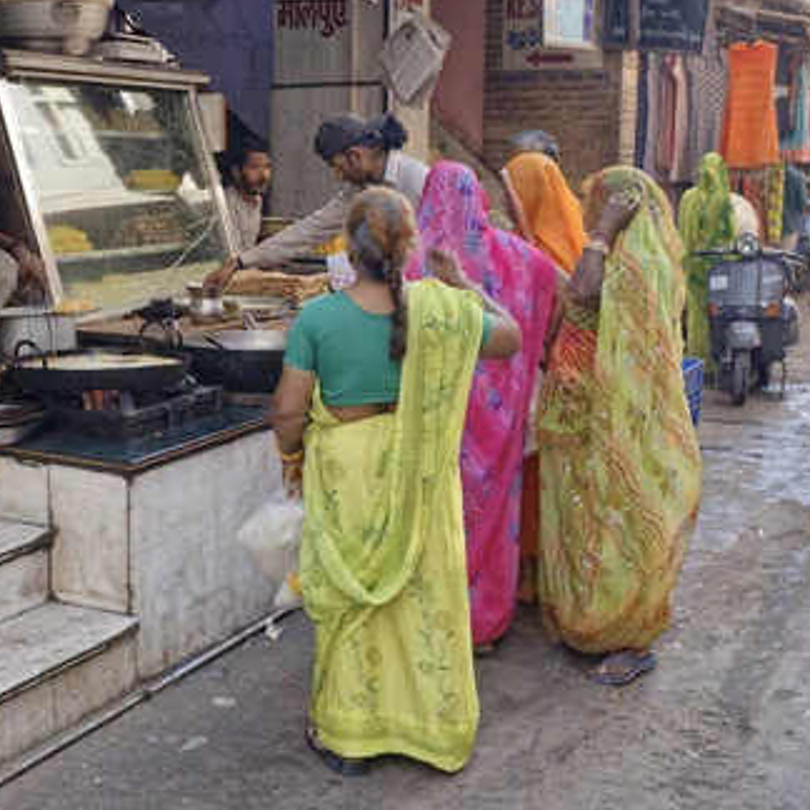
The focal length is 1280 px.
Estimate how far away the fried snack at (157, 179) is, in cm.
691.0
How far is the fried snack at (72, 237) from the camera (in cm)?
616.8
